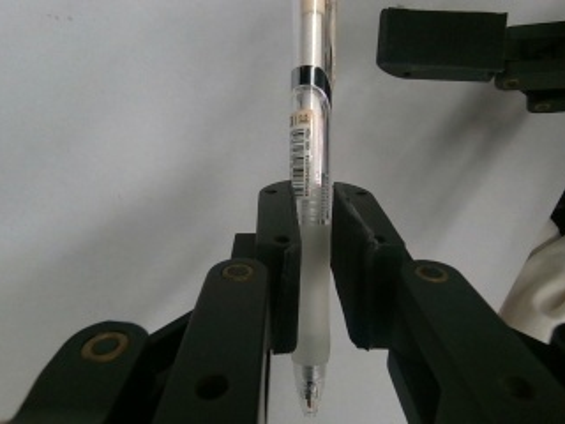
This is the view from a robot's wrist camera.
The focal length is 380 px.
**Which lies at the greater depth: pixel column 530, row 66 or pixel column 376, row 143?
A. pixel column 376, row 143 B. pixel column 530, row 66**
A.

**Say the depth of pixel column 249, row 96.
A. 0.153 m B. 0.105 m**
A.

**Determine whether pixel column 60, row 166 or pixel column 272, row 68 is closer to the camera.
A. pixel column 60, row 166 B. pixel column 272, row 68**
A.

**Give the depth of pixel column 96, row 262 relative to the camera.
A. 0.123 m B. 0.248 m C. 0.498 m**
A.

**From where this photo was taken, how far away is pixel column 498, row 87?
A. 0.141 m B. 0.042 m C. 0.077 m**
A.

